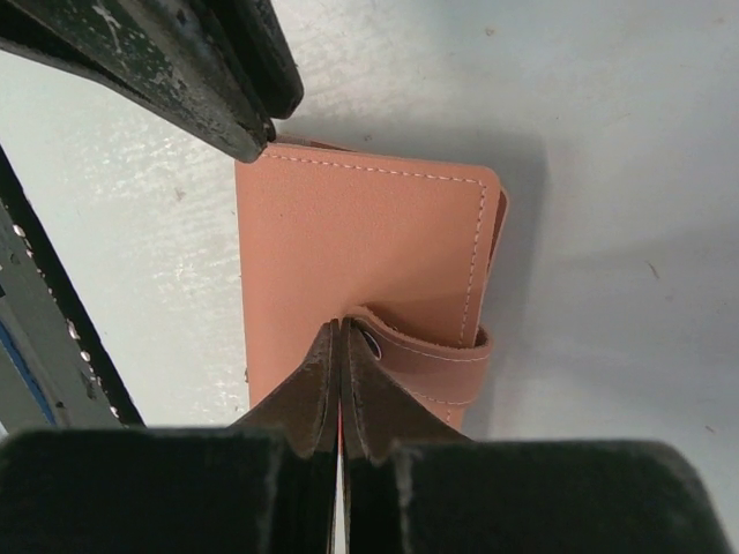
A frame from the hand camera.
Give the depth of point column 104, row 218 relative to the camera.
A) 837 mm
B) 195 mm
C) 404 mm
B
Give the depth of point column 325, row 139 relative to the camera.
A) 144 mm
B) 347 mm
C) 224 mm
A
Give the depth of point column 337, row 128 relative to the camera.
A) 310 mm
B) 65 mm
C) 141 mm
C
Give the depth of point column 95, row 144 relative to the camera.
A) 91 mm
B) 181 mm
B
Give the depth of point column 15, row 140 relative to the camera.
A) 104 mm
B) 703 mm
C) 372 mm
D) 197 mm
D
